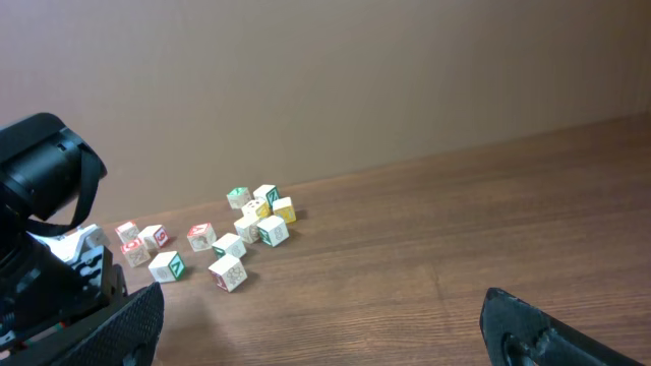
the pale wooden figure-eight cube located at 227,268, width
(in inches)
=> 1.4 in
How far does the pale wooden figure-eight cube located at 227,268 lie from the point of view of this shot? (in inches)
=> 15.6 in
Please tell me the depth of the ringed cube located at 166,265 as seen from the camera. (in inches)
=> 17.2 in
